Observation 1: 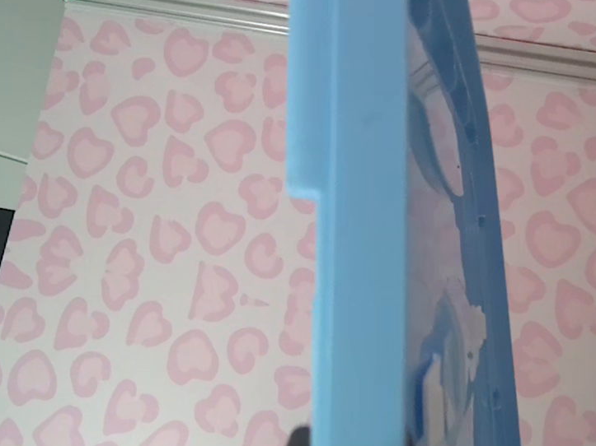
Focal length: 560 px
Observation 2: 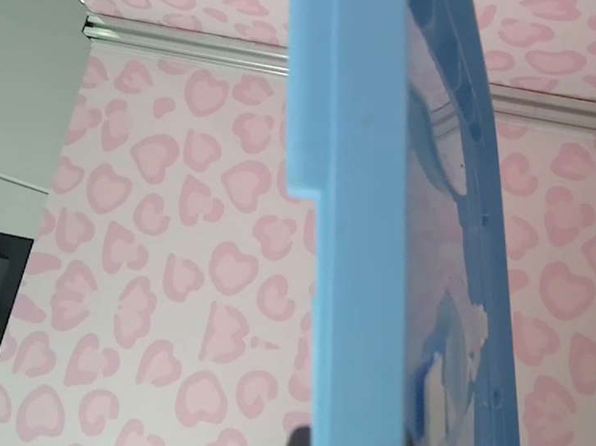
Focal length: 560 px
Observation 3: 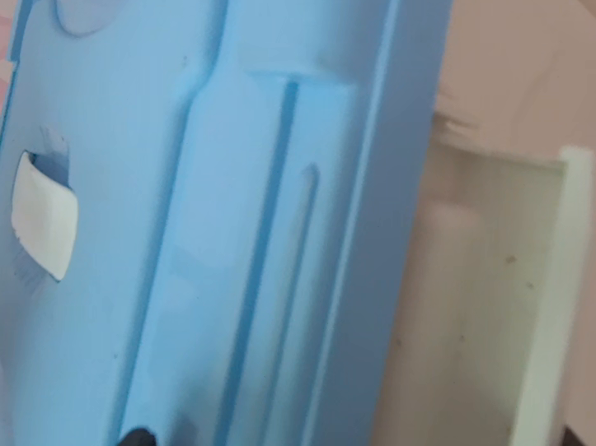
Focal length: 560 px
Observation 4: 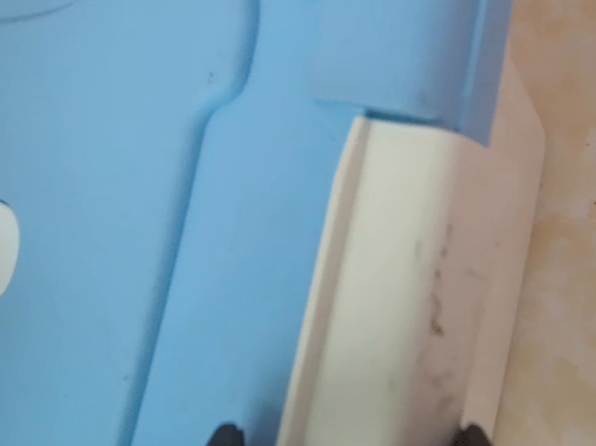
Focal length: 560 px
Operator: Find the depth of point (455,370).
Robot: About 8.7cm
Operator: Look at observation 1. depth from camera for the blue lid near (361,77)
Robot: About 6.9cm
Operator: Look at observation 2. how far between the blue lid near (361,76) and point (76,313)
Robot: About 86.4cm
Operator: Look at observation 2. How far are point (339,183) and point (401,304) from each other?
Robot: About 1.5cm
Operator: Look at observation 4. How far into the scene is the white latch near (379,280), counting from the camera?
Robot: About 8.3cm
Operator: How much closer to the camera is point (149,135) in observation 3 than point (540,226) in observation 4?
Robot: 11.3cm
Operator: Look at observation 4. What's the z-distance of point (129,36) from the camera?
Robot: About 13.3cm
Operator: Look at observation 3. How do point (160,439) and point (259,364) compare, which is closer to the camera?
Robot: Point (259,364)
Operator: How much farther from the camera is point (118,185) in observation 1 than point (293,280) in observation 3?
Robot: 76.3cm
